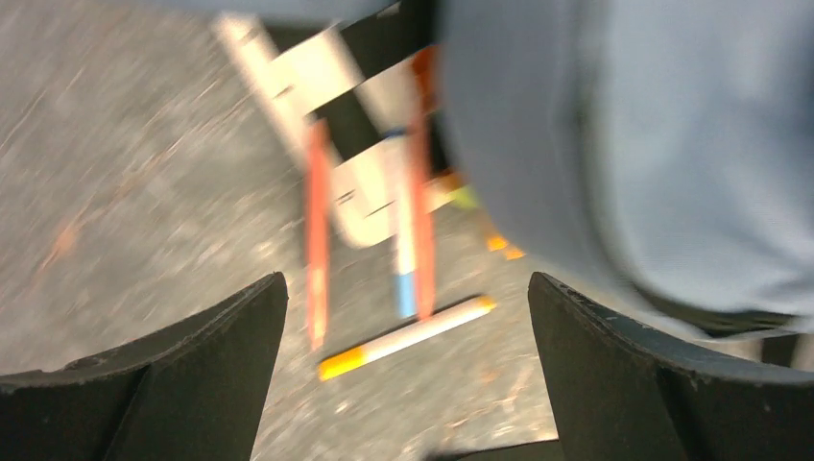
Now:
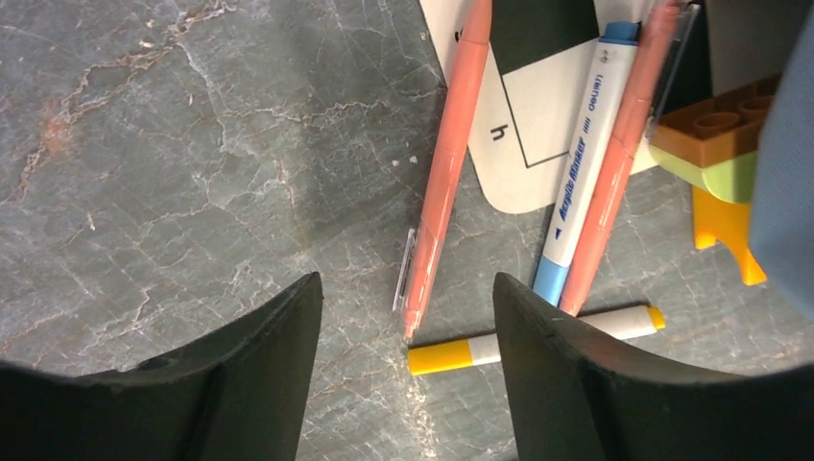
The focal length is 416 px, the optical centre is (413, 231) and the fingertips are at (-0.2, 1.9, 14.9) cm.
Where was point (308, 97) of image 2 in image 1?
[227, 194]
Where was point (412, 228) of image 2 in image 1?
[304, 266]
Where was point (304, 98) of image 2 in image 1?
[224, 195]
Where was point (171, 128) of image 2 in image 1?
[141, 225]
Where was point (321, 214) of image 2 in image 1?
[242, 268]
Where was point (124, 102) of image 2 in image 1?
[112, 213]
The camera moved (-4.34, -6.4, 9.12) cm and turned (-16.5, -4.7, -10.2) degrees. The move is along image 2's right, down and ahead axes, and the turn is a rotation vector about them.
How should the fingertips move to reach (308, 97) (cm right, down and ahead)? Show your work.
Same point in image 1: (227, 194)
Lens distortion: small
With the camera's turn undone = (227, 194) rotated by (16.5, 4.7, 10.2) degrees = (274, 38)
Parallax in y = 38 − 97 = -59 px
Pixels from centre = 38 − 231 = -193 px
Depth = (focal length × move down − pixels from centre × move ahead) ÷ parallax = (416 × (-6.4) − (-193) × 9.12) ÷ (-59) = (-2662.4 − (-1760.16)) ÷ (-59) = -902.24 ÷ (-59) = 15.3 cm
Right of the camera = (x − centre x) × depth ÷ focal length = (308 − 413) × 15.3 ÷ 416 = -3.9 cm
Down from the camera = (y − centre y) × depth ÷ focal length = (97 − 231) × 15.3 ÷ 416 = -4.9 cm
From the fingertips = (right, down, depth) − fingertips = (-3.9, -4.9, 15.3) − (-0.2, 1.9, 14.9) = (-3.7, -6.8, 0.4) cm
Between the fingers? no
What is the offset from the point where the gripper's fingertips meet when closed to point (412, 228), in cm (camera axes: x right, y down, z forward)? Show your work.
Same point in image 1: (304, 266)
Lens distortion: small
With the camera's turn undone = (304, 266) rotated by (16.5, 4.7, 10.2) degrees = (344, 129)
Parallax in y = 129 − 228 = -99 px
Pixels from centre = 129 − 231 = -102 px
Depth = (focal length × move down − pixels from centre × move ahead) ÷ parallax = (416 × (-6.4) − (-102) × 9.12) ÷ (-99) = (-2662.4 − (-930.24)) ÷ (-99) = -1732.16 ÷ (-99) = 17.5 cm
Right of the camera = (x − centre x) × depth ÷ focal length = (412 − 413) × 17.5 ÷ 416 = 0.0 cm
Down from the camera = (y − centre y) × depth ÷ focal length = (228 − 231) × 17.5 ÷ 416 = -0.1 cm
From the fingertips = (right, down, depth) − fingertips = (0.0, -0.1, 17.5) − (-0.2, 1.9, 14.9) = (0.2, -2.0, 2.6) cm
Between the fingers? no
